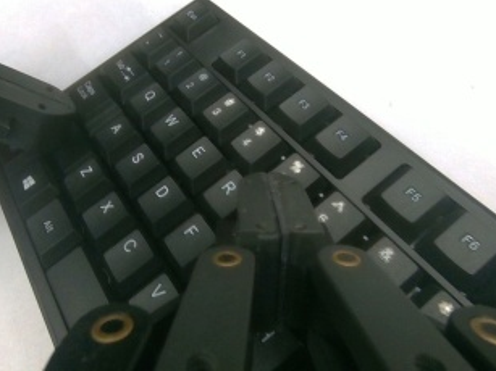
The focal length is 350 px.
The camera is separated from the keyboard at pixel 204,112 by 13 cm.
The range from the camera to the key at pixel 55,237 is 12 cm.
